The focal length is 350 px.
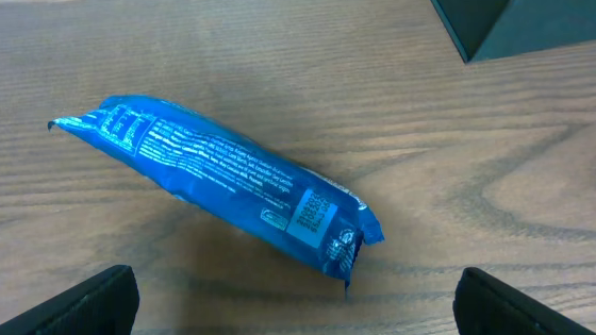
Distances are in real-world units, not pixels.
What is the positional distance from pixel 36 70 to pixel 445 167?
0.952ft

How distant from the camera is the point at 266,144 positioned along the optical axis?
0.729 feet

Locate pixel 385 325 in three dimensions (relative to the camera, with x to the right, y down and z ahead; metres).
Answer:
(0.046, 0.083, 0.181)

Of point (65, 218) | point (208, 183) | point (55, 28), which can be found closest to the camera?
point (208, 183)

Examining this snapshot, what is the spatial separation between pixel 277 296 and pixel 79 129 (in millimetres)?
139

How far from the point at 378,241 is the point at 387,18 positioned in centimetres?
17.7

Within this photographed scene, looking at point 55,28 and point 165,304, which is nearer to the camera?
point 165,304

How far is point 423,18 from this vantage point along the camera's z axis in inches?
10.57

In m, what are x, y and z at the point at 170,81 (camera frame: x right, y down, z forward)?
(-0.090, -0.061, 0.241)

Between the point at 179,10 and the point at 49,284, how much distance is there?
21.0 cm

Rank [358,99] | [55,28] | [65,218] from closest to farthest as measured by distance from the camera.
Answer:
[65,218]
[358,99]
[55,28]

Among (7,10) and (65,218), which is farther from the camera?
(7,10)

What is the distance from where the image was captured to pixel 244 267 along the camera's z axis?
192 mm

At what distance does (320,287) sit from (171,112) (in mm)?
125

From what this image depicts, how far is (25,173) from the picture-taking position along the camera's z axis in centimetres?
21.1

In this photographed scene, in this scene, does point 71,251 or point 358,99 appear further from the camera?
point 358,99

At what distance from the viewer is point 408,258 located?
0.195 m

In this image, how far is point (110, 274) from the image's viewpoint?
0.287ft

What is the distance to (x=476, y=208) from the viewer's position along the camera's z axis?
0.680ft

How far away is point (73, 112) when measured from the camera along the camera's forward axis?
229 millimetres

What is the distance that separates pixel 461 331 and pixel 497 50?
0.708 feet

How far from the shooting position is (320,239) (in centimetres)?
15.9

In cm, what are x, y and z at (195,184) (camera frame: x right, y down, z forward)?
(-5.3, 0.9, 17.8)
